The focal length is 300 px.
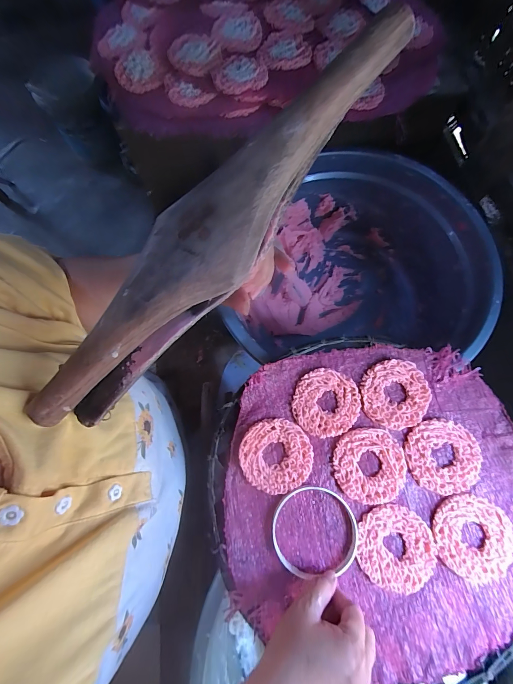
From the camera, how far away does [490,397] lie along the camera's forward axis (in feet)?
1.19

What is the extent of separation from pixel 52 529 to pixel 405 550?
333 mm

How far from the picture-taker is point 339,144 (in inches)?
18.73

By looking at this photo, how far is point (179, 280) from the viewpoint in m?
0.18

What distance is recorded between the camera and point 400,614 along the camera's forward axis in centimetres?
31.4

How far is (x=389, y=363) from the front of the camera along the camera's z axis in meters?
0.37

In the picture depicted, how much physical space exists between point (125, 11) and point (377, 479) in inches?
31.68

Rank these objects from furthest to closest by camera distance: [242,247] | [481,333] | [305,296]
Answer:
[305,296]
[481,333]
[242,247]

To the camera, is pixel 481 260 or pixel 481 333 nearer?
pixel 481 333

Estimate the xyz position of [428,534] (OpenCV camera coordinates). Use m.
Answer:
(0.184, 0.205, 0.329)

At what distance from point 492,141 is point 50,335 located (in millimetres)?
676

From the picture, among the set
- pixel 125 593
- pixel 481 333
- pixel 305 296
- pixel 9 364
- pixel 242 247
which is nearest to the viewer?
pixel 242 247

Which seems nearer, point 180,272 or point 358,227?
point 180,272

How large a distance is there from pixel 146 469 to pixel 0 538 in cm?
11.8

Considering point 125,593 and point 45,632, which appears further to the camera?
point 125,593

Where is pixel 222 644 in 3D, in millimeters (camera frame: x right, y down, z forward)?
(-39, 343, 351)

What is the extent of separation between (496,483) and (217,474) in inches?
12.32

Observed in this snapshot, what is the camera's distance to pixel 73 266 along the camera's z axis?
1.065 ft

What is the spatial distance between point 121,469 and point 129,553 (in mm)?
65

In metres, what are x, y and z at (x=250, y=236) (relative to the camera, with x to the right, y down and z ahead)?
(-0.004, -0.062, 0.174)

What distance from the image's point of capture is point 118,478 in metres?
0.26

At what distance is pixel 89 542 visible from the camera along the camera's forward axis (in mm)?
218

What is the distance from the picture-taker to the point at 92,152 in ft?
4.83
